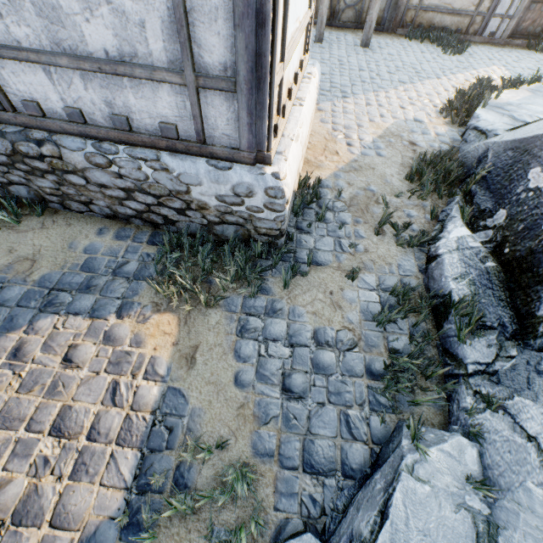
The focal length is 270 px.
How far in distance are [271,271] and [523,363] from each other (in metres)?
2.52

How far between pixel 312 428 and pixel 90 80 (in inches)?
138

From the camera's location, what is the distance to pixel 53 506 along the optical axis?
188 centimetres

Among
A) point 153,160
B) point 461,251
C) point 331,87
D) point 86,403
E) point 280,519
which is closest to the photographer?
point 280,519

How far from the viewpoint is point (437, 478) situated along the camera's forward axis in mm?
1908

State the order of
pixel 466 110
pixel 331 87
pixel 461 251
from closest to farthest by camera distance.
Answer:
1. pixel 461 251
2. pixel 466 110
3. pixel 331 87

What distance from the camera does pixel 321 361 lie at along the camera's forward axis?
8.43ft

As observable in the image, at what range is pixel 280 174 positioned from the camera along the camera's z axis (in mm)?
2594

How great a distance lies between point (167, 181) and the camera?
9.16ft

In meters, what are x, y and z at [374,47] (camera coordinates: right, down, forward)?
(3.10, -6.72, 8.16)

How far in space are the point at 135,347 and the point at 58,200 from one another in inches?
90.2

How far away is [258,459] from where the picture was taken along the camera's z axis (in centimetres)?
210

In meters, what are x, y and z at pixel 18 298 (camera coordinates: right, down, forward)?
(-2.60, 0.27, 2.79)

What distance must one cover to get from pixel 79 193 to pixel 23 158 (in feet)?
1.91

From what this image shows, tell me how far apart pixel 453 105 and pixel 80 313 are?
24.7ft

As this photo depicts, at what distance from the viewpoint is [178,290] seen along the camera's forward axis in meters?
2.73

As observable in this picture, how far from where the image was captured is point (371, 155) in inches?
185

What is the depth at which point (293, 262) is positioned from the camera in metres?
2.96

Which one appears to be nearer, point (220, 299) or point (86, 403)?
point (86, 403)

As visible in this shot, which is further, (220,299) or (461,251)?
(461,251)

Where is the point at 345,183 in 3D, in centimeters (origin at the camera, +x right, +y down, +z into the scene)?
(115, -136, 420)

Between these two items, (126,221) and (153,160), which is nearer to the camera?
(153,160)

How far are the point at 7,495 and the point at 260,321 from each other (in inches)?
87.6
